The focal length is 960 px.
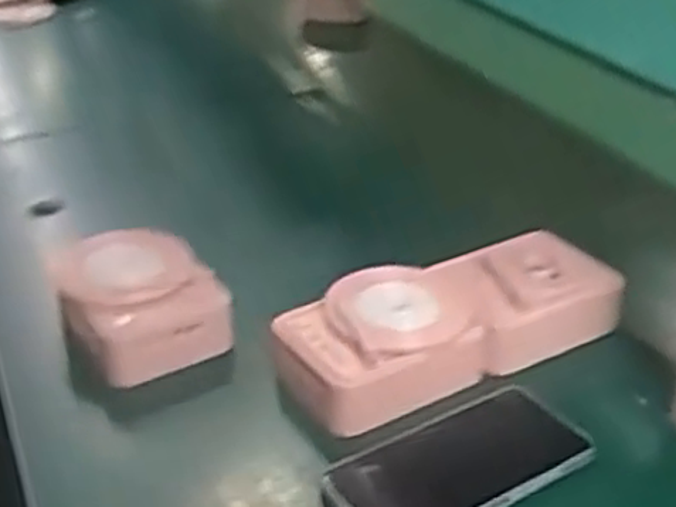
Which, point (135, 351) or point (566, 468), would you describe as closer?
point (566, 468)

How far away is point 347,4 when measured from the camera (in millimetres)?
1528

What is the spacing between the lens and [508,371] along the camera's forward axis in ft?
2.225

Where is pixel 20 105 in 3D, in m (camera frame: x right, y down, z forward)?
(-0.539, -0.251, 1.613)

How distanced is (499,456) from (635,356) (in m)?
0.158

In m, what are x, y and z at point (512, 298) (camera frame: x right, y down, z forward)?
(0.125, 0.032, 0.690)

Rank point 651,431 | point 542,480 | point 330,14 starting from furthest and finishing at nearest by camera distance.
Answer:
point 330,14 → point 651,431 → point 542,480

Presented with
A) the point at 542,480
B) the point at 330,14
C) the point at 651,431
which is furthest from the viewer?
the point at 330,14

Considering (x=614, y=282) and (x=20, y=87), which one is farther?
(x=20, y=87)

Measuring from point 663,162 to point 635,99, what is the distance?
0.098 meters

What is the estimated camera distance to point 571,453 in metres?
0.593

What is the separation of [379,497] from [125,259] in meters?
0.271

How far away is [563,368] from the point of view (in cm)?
71.3

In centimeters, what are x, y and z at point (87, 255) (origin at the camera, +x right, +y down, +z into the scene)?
(-19.7, 0.2, 74.7)

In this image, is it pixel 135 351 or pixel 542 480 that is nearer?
pixel 542 480

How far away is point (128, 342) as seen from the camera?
0.652 meters

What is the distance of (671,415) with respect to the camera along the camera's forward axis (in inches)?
24.65

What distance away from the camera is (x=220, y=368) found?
2.263ft

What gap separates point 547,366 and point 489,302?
6.8 cm

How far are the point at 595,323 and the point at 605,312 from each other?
0.036 feet

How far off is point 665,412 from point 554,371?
0.314ft

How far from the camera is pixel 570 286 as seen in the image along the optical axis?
701mm

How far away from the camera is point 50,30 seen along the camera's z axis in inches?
58.33
